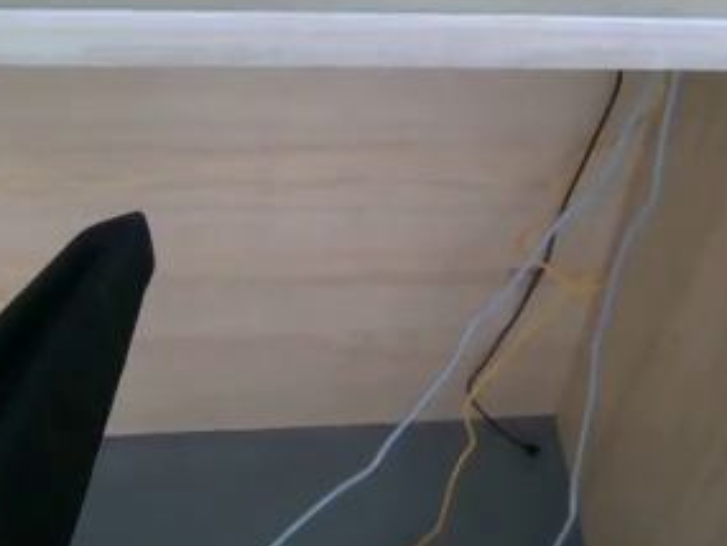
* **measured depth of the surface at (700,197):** 29.4 inches
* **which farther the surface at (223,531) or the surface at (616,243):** The surface at (223,531)
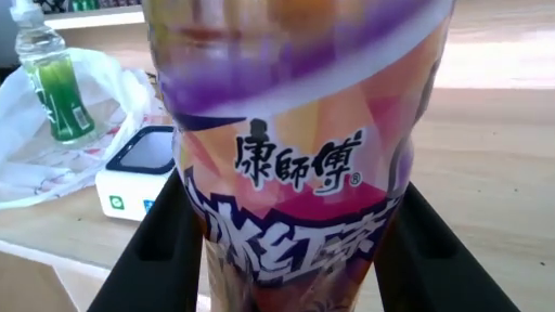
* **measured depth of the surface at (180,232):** 3.4 inches
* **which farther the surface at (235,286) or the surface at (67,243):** The surface at (67,243)
